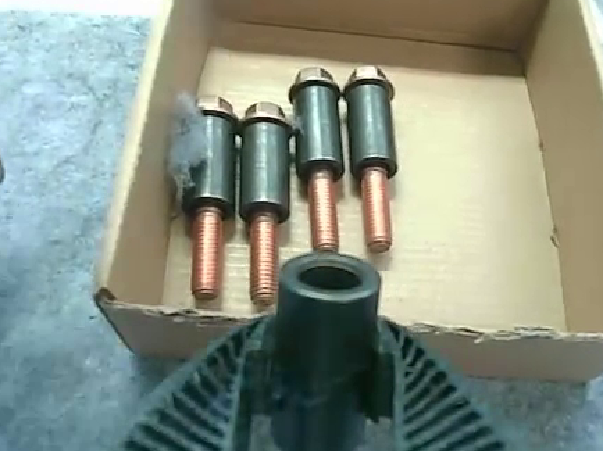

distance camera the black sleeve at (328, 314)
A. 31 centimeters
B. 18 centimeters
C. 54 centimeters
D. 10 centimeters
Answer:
D. 10 centimeters
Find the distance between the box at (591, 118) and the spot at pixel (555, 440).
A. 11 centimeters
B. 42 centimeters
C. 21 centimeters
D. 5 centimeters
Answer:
A. 11 centimeters
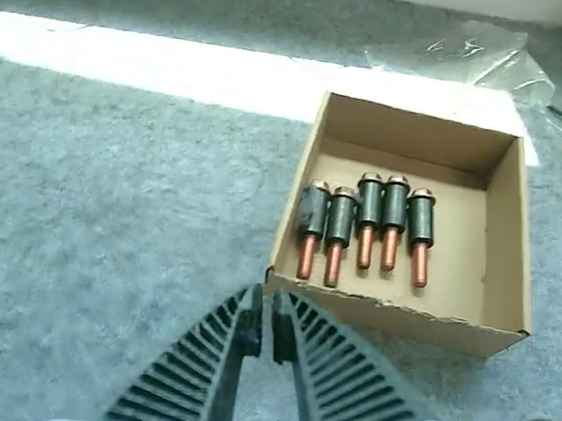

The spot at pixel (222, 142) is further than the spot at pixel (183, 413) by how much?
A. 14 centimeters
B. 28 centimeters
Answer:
B. 28 centimeters
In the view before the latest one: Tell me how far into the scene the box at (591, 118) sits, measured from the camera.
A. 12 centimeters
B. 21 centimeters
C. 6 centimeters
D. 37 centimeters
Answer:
B. 21 centimeters
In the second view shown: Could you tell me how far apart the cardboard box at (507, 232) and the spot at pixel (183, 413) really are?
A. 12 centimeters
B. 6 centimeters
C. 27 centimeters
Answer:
C. 27 centimeters
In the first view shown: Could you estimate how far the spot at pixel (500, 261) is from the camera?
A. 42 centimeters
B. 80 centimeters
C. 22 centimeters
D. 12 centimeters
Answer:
C. 22 centimeters
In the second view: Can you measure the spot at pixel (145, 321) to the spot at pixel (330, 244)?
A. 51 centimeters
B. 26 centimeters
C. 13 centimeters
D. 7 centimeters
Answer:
C. 13 centimeters
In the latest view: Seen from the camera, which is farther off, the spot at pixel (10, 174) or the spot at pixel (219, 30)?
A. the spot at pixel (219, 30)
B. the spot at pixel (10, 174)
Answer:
A. the spot at pixel (219, 30)
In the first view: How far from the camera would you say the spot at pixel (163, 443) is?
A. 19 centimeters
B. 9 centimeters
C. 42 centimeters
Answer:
B. 9 centimeters
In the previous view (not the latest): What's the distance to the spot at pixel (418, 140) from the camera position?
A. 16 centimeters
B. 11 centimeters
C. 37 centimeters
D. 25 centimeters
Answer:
D. 25 centimeters
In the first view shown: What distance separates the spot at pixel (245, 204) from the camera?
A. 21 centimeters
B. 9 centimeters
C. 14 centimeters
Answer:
A. 21 centimeters
